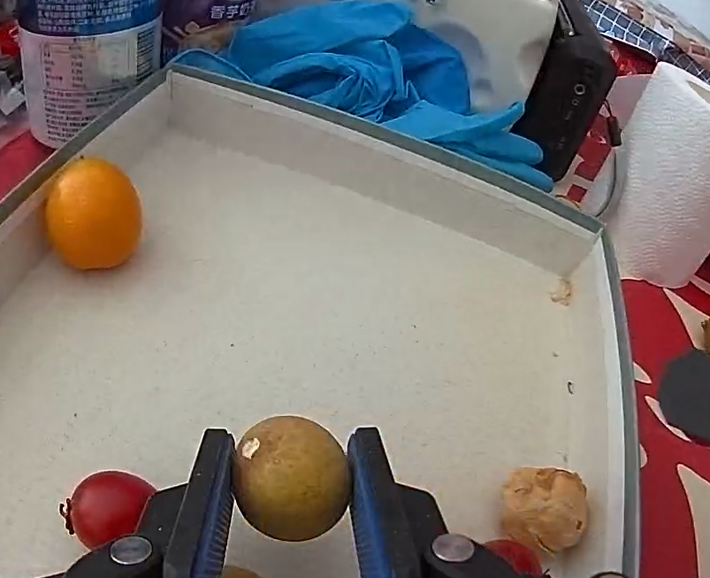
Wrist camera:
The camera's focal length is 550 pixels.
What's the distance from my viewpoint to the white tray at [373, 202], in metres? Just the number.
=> 0.241
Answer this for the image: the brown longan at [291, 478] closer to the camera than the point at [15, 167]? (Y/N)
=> Y
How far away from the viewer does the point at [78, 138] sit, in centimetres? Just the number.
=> 17.3
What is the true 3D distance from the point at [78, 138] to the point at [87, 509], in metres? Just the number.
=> 0.132
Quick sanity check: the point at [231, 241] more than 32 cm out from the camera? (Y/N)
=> N
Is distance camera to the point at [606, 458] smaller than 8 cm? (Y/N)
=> N
